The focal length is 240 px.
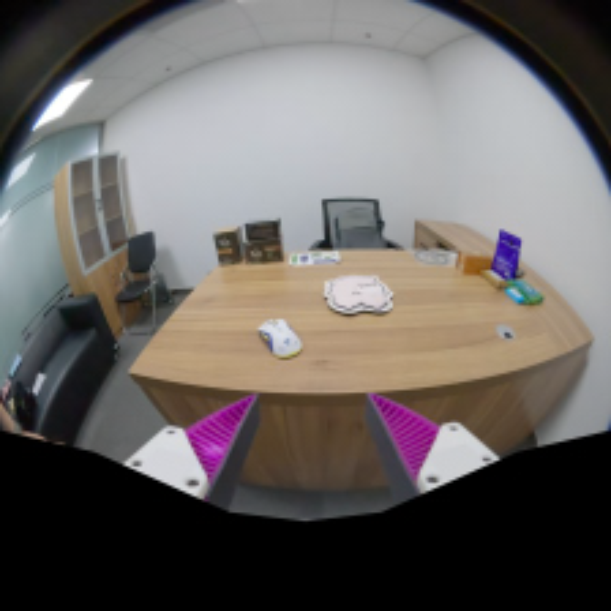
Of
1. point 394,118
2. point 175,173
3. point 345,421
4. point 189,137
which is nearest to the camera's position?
point 345,421

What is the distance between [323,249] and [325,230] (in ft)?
0.520

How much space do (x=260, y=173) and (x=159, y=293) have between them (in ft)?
5.941

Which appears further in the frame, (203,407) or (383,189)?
(383,189)

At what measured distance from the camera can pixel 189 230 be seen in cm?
220.9

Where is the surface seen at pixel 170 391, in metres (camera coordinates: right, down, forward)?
(-0.304, 0.195, 0.447)

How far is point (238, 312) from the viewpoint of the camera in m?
0.645

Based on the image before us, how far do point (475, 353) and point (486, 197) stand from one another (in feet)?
5.071

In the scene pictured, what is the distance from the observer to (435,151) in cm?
155.6

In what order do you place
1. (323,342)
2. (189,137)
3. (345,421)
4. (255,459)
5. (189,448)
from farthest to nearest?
(189,137)
(255,459)
(323,342)
(345,421)
(189,448)

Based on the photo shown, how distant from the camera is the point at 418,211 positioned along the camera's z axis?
188.0 centimetres

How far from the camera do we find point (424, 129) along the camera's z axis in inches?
57.69

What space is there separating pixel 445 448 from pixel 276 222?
0.916 metres

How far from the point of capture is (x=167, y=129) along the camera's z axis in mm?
1612

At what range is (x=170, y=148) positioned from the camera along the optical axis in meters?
1.738

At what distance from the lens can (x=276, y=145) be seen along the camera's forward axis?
68.27 inches

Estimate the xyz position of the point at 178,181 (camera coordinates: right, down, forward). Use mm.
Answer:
(-1298, -1258, 1935)

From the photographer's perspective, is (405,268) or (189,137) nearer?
(405,268)

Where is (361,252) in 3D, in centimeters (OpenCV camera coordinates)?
(24.1, -22.9, 100.6)

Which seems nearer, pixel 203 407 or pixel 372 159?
pixel 203 407

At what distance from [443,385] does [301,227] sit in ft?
6.410

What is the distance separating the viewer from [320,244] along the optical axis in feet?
5.416

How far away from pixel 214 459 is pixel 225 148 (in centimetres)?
236.4
